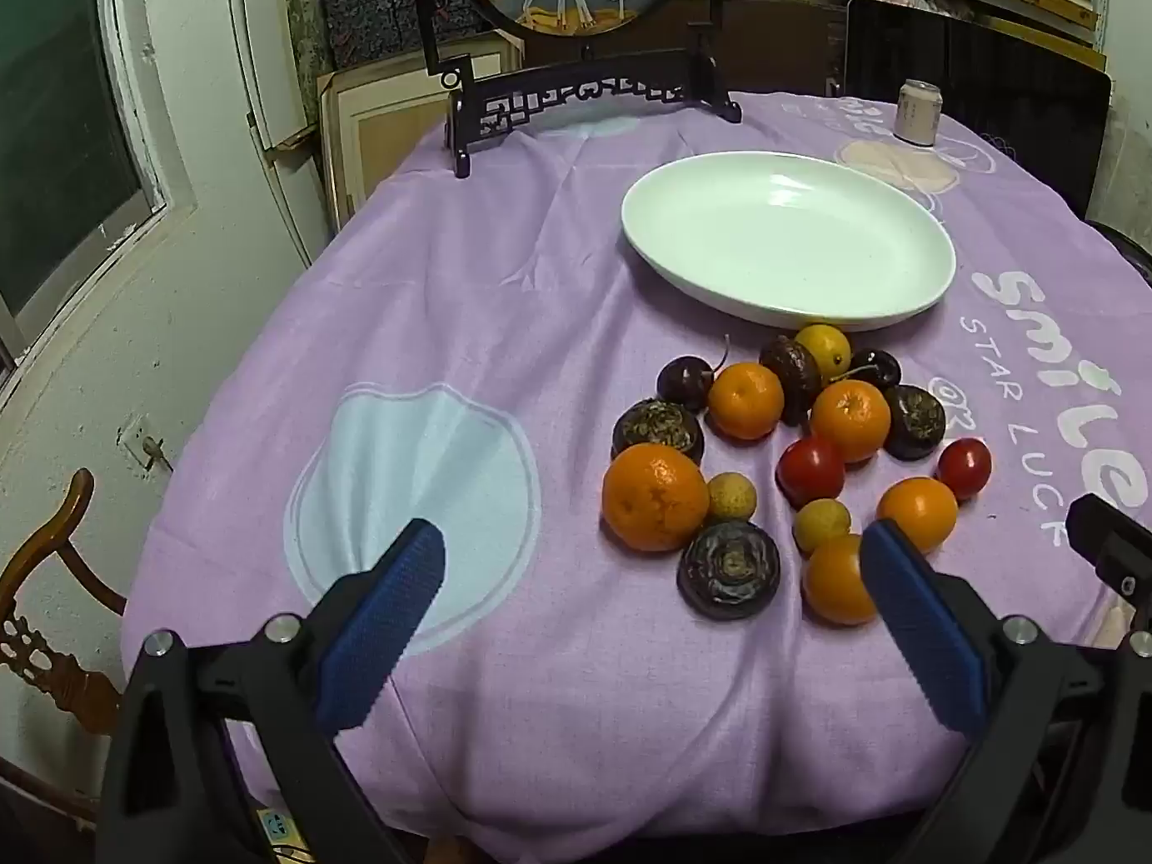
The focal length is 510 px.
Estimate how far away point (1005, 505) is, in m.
0.215
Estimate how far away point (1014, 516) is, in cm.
20.9
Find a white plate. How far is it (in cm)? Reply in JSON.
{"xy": [776, 239], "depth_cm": 38.7}
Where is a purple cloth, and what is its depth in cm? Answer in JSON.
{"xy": [452, 367], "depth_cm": 29.5}
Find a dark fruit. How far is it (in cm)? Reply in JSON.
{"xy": [730, 562], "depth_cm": 18.8}
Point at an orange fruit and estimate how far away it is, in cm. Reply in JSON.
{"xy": [656, 499], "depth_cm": 19.2}
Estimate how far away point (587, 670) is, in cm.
17.0
